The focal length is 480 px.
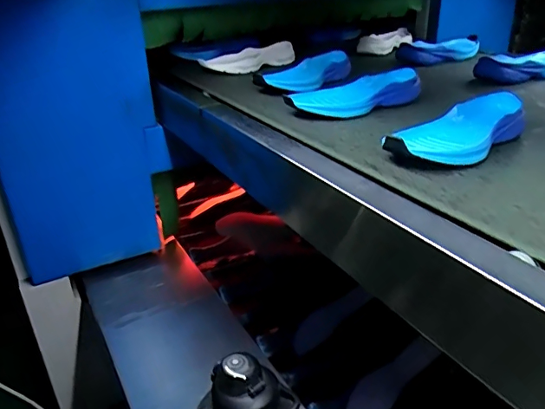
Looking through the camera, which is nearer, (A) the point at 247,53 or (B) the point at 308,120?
(B) the point at 308,120

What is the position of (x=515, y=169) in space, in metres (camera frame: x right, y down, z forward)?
(0.277, -0.040, 0.546)

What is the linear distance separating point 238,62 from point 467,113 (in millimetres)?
600

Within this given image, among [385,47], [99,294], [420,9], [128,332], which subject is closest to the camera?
[128,332]

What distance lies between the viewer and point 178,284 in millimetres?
1077

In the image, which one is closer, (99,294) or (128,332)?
(128,332)

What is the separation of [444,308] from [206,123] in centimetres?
50.0

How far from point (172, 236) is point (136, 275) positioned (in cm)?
17.1

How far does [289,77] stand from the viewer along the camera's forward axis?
0.917 meters

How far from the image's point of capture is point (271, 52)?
3.779 ft

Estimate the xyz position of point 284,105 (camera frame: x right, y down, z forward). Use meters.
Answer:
(0.020, -0.162, 0.786)

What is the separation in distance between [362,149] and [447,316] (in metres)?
0.274

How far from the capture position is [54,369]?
1182mm

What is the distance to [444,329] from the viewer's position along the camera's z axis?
0.691 metres

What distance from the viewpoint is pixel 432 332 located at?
694 millimetres

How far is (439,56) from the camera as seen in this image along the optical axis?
109.7cm

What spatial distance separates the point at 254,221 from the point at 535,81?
738 mm

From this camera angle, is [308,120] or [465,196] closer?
[465,196]

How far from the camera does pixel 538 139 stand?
640 mm

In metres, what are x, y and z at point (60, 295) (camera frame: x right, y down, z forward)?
(-0.476, 0.203, 1.079)

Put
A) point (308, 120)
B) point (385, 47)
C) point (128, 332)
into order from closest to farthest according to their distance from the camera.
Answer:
point (308, 120)
point (128, 332)
point (385, 47)

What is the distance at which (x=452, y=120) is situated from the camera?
2.092ft

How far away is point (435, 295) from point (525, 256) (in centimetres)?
29.8
